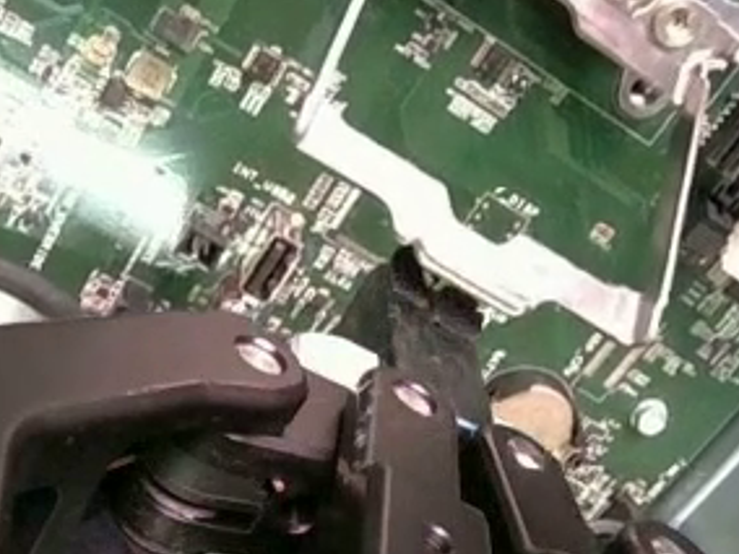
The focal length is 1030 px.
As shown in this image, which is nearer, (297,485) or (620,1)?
(297,485)

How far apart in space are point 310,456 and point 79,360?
29 millimetres

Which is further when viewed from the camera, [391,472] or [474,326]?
[474,326]

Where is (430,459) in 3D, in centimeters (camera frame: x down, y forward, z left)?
(2.0, 11.1, -0.7)

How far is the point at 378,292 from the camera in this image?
161 millimetres

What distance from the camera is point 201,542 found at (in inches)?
4.36

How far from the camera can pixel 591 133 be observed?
0.645ft

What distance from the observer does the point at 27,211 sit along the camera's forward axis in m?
0.195

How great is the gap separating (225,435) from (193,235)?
0.096 meters

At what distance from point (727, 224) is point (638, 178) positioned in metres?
0.019

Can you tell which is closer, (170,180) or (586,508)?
(170,180)

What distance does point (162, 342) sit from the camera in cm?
10.7

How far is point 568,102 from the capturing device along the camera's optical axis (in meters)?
0.194

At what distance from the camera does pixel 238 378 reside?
0.107m

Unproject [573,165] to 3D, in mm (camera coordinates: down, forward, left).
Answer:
(-21, 199, -38)

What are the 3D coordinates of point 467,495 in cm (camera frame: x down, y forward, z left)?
(2.7, 12.4, -1.2)

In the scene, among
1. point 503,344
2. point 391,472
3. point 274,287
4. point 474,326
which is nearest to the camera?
point 391,472

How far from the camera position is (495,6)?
187mm

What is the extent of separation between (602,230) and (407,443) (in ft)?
0.343

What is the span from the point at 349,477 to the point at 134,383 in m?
0.025

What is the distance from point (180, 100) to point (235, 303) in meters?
0.038

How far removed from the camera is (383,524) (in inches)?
3.61

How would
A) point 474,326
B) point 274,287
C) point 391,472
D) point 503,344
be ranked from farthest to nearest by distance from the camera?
point 503,344 > point 274,287 > point 474,326 > point 391,472
